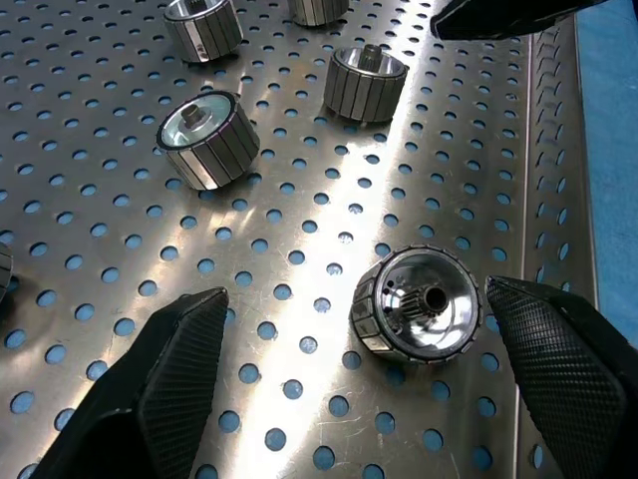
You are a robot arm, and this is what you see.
Give an estimate of the distance between the spot at (299, 140) and the spot at (98, 147). Answer in cm. Roughly is fine.
Around 8 centimeters

What distance separates the roller at (417, 304) from the camera (cm)? Roughly is fine.
Around 11 centimeters

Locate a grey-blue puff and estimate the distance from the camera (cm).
This photo doesn't show any grey-blue puff.

What's the z-distance of the spot at (236, 86) from the camera (cm)? Roughly is fine.
Around 19 centimeters

